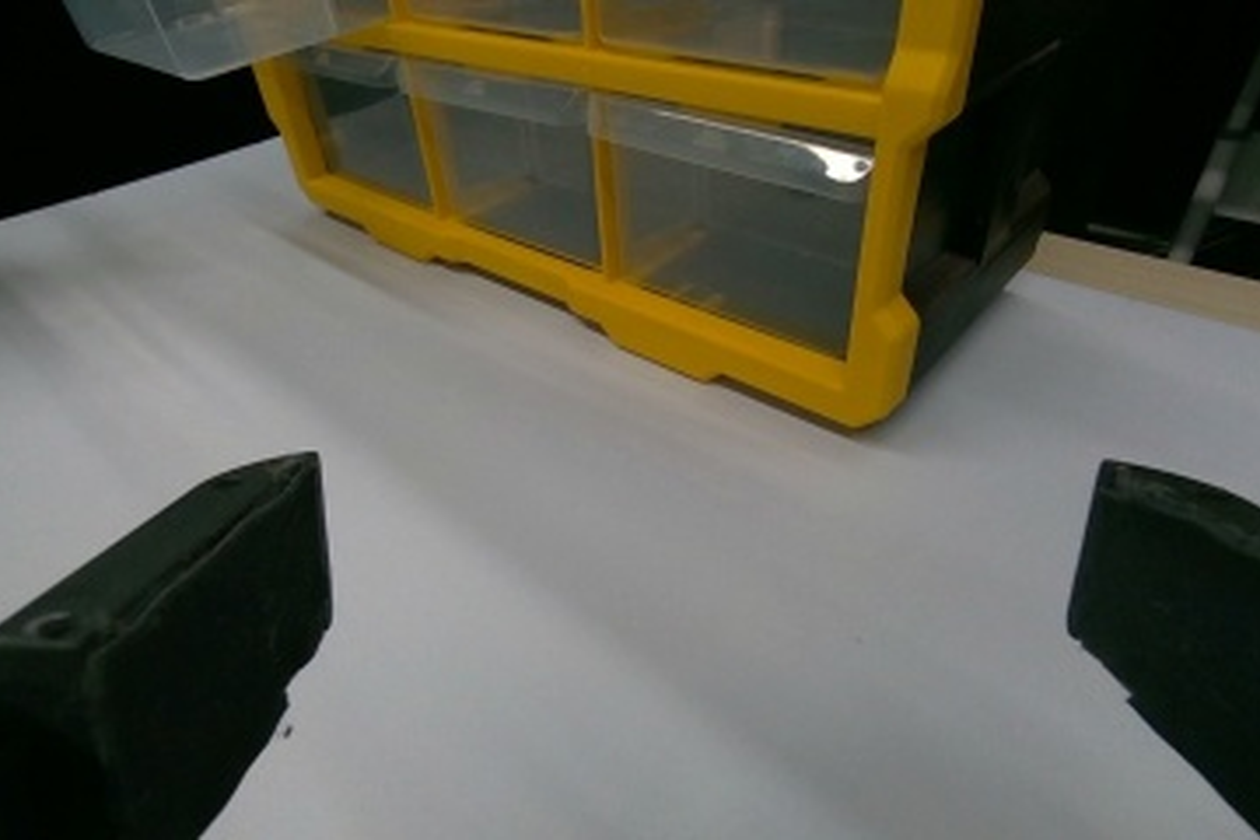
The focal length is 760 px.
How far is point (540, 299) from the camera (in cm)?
38.1
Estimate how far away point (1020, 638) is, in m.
0.211
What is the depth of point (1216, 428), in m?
0.273
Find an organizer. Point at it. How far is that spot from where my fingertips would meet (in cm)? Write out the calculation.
Where the fingertips would meet: at (682, 464), depth ≈ 11.2 cm
Organizer: at (729, 166), depth ≈ 25.5 cm
Ahead = object depth - fingertip depth = 25.5 - 11.2 = 14.3 cm
Right of the fingertips ≈ 2.7 cm
Down from the fingertips ≈ -9.1 cm
Distance = √(ahead² + right² + down²) = √(14.3² + 2.7² + (-9.1)²) = 17.2 cm
